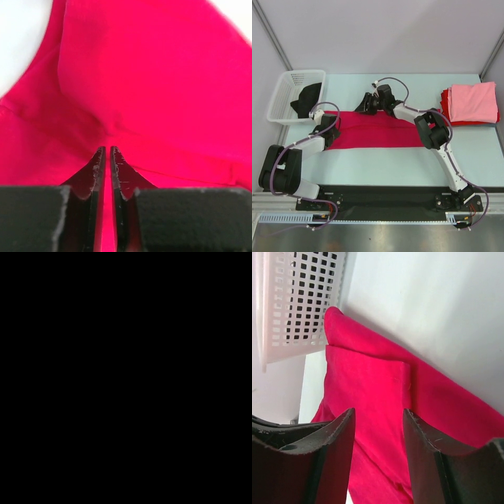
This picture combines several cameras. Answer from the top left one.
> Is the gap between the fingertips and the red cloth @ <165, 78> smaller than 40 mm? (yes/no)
No
